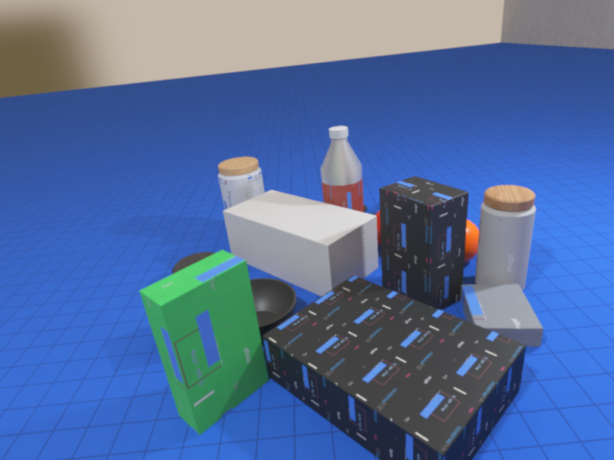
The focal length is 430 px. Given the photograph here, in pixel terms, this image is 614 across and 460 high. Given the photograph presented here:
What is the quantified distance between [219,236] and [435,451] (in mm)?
618

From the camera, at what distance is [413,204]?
20.29 inches

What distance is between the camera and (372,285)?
1.744 ft

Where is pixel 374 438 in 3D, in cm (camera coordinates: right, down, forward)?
(6.0, 18.6, 37.9)

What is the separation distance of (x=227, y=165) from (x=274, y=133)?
2.979ft

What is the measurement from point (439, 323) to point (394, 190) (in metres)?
0.179

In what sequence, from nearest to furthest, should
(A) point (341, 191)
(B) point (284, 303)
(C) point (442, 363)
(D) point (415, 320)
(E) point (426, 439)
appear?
(E) point (426, 439) → (C) point (442, 363) → (D) point (415, 320) → (B) point (284, 303) → (A) point (341, 191)

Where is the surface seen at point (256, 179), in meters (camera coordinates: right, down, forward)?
(-0.094, -0.094, 0.794)

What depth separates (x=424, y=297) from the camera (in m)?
0.552

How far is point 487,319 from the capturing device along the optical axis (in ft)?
1.656

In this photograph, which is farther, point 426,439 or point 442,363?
point 442,363

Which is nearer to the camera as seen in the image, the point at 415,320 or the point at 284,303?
the point at 415,320

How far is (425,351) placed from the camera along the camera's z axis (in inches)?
16.47

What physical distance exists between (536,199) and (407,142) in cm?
55.0

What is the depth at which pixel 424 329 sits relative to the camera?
0.448 meters

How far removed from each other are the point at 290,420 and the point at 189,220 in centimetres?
60.7

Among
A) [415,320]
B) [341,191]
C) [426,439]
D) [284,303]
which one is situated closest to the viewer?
[426,439]

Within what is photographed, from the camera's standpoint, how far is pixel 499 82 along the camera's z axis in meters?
2.241

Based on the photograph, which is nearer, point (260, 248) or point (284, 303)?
point (284, 303)

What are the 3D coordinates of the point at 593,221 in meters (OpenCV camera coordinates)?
(0.507, -0.014, 0.752)

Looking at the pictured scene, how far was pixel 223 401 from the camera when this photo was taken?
44.2 cm

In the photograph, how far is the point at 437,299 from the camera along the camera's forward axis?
1.825ft

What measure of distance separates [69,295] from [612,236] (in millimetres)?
903
